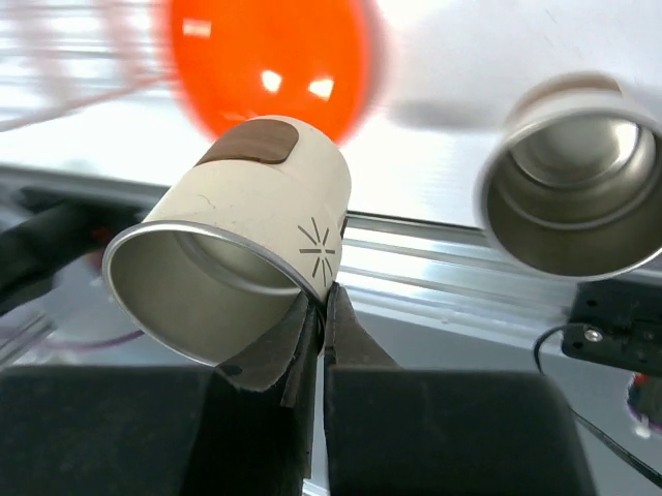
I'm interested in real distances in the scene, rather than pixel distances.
<question>The spot at <107, 148> from the spot at <519, 200>, distance? Spell it out.</question>
<answer>thirty-eight centimetres</answer>
<question>depth from camera for the spot at <519, 200>
Spell it out.</question>
<answer>twenty-two centimetres</answer>
<question>Is the spot at <494, 340> further away from the camera than the spot at <647, 47>? (yes/no)</question>
<answer>yes</answer>
<question>Work out how far the spot at <514, 188> is from the spot at <462, 355>. Spell it out.</question>
<answer>eighteen centimetres</answer>
<question>What's the distance from my viewpoint to the spot at <636, 367>? Spell it out.</question>
<answer>twenty-eight centimetres</answer>
<question>Estimate depth: the spot at <107, 148>. Spell it out.</question>
<answer>thirty-nine centimetres</answer>
<question>Could you estimate how far the spot at <514, 188> is from the camera? Spell it out.</question>
<answer>twenty-three centimetres</answer>
